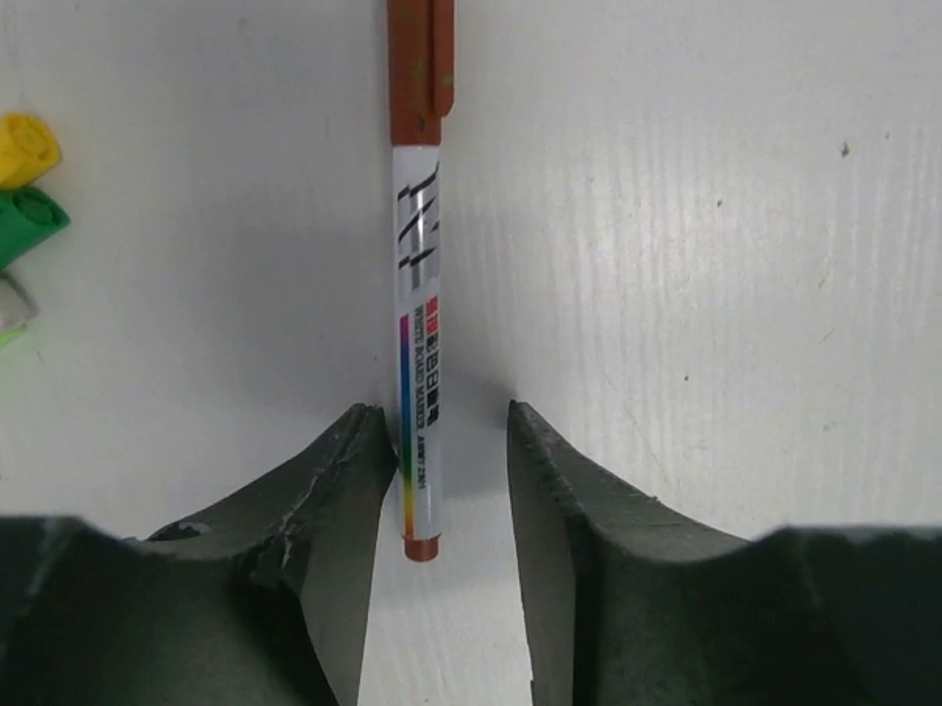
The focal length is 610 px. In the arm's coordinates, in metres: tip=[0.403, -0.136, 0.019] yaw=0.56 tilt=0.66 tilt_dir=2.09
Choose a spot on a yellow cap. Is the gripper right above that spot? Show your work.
Yellow cap: pixel (14, 151)
Spot straight below the gripper: (443, 415)
Offset right in the picture ≈ -0.088 m
Offset up in the picture ≈ 0.061 m
Picture right, in the arm's axes = (cos(yaw), sin(yaw)) = (cos(0.56), sin(0.56)) = (0.847, 0.531)
Picture up, in the arm's axes = (-sin(yaw), cos(yaw)) = (-0.531, 0.847)
Move = offset right × picture right + offset up × picture up = -0.088 × (0.847, 0.531) + 0.061 × (-0.531, 0.847) = (-0.107, 0.005) m
Target = tip + move = (0.403, -0.136) + (-0.107, 0.005) = (0.296, -0.131) m
Length of the move = √((-0.107)² + 0.005²) = 0.107 m
Lined up (within 0.02 m)? 0.107 ≥ 0.02, so no
